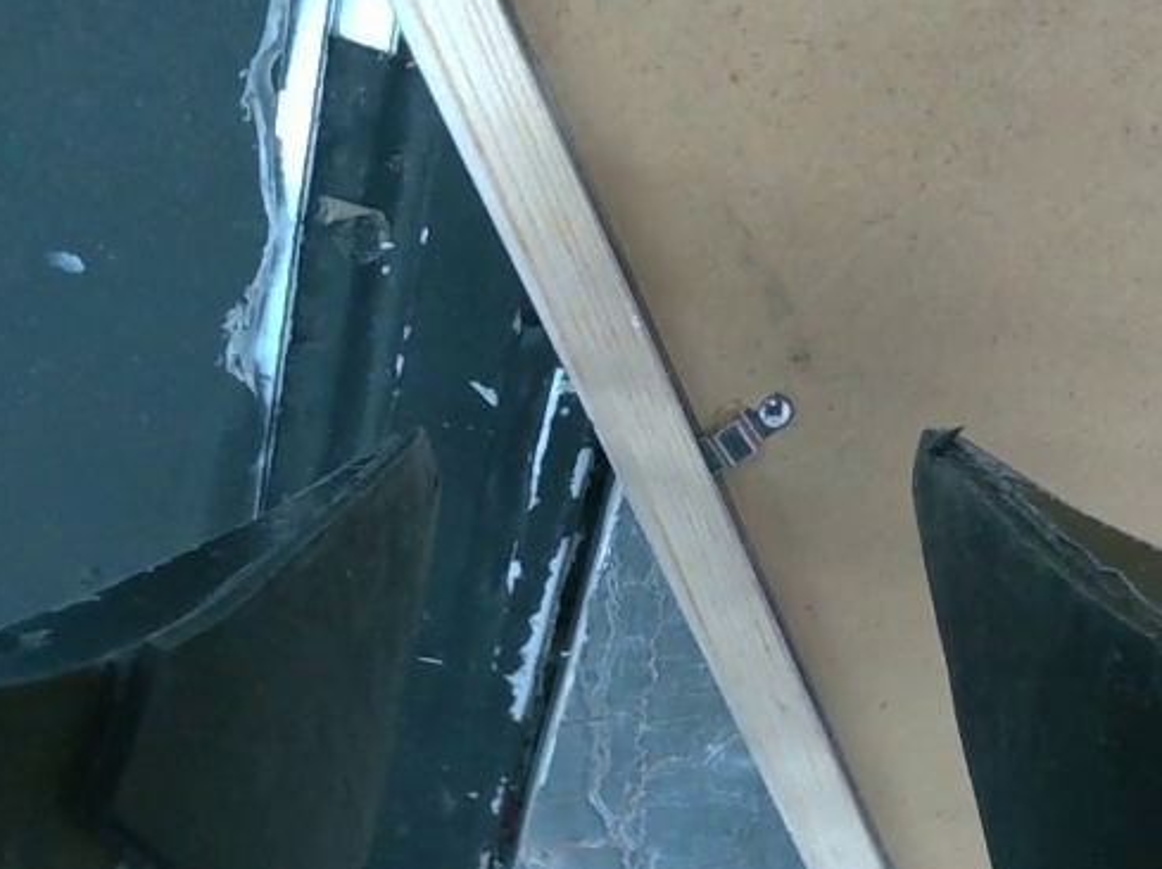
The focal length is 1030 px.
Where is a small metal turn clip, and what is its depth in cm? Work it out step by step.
Position in the image: (742, 435)
Opposite edges: (705, 458), (790, 401)
Apparent size = √((790 − 705)² + (458 − 401)²) = 102 px
Real size ≈ 1.9 cm
Depth = focal length × real size / apparent size = 1030 × 1.9 / 102 = 19.2 cm
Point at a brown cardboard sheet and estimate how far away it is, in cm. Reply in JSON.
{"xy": [1132, 155], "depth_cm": 18.3}
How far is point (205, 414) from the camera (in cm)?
18.5
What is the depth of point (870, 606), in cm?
21.0
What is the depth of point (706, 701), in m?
0.225
